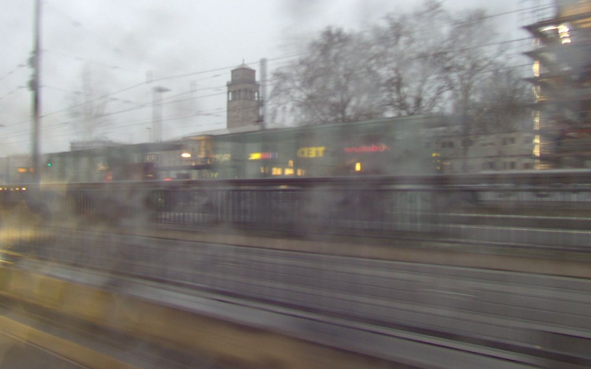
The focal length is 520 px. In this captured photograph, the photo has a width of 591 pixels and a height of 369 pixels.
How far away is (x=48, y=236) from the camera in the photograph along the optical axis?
1720 cm

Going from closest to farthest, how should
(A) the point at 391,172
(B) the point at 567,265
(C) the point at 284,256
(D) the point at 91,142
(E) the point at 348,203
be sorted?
1. (B) the point at 567,265
2. (C) the point at 284,256
3. (A) the point at 391,172
4. (E) the point at 348,203
5. (D) the point at 91,142

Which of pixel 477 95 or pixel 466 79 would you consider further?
pixel 477 95

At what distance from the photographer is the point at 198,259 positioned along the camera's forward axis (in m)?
12.4

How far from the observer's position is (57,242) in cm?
1672

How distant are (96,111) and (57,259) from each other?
566cm

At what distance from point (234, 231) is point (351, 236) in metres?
3.51

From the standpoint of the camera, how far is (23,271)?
1820 centimetres

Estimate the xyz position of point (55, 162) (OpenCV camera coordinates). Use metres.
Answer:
(-10.72, -0.94, 22.30)

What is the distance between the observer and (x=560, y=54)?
1676 inches

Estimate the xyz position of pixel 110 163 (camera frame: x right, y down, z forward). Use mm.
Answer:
(-7233, -803, 19707)

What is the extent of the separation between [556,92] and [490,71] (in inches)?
781

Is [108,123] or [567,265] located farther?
[108,123]

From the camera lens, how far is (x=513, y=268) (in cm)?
821

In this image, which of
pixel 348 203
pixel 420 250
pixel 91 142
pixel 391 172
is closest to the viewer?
pixel 420 250

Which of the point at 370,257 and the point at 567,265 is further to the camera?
the point at 370,257

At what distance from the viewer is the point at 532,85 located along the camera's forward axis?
146ft

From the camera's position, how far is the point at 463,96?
61.6m

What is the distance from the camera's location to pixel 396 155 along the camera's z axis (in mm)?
12153

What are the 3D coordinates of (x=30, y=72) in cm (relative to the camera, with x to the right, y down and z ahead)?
(-1179, -487, 2211)

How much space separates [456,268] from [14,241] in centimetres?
663

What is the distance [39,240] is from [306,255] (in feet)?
38.7

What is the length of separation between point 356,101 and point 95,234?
112 ft
